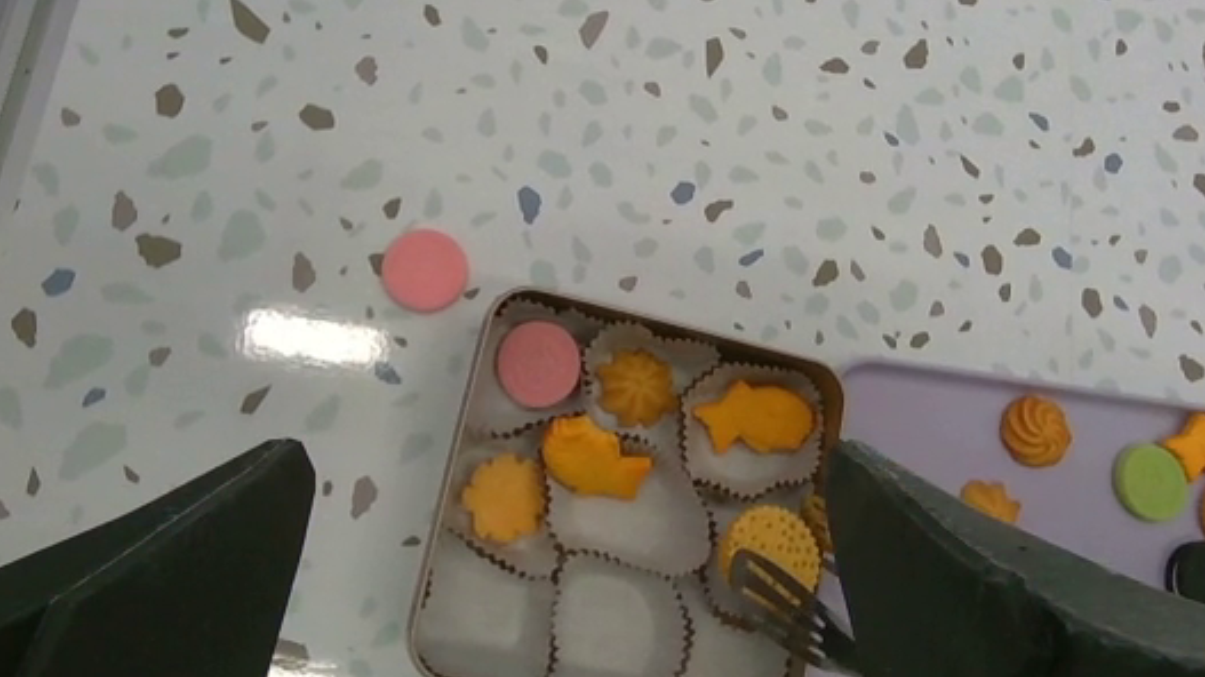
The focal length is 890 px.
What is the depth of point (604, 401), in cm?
46.7
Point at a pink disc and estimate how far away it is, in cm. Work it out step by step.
Pixel: (536, 353)
Endpoints: (538, 321), (538, 408)
Apparent size = 408 − 321 = 87 px
Physical size ≈ 4.4 cm
Distance from the camera = focal length × physical size ÷ apparent size = 890 × 4.4 ÷ 87 = 45.0 cm
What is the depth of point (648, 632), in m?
0.45
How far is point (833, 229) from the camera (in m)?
0.53
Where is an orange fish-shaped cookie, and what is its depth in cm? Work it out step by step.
Pixel: (769, 417)
Endpoints: (698, 418), (812, 414)
Apparent size = √((812 − 698)² + (418 − 414)²) = 114 px
Physical size ≈ 6.0 cm
Distance from the camera = focal length × physical size ÷ apparent size = 890 × 6.0 ÷ 114 = 46.8 cm
